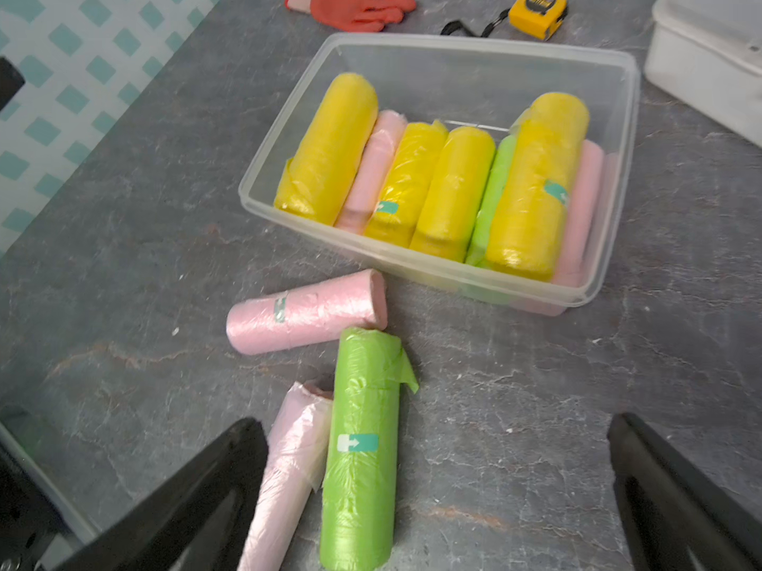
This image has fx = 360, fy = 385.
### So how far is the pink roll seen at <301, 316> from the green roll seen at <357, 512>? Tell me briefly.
roughly 5.6 in

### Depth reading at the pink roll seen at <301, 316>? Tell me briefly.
Depth: 11.8 in.

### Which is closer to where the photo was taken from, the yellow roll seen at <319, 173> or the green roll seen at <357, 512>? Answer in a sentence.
That would be the green roll.

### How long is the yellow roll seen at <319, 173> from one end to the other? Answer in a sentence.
It's 5.5 in long.

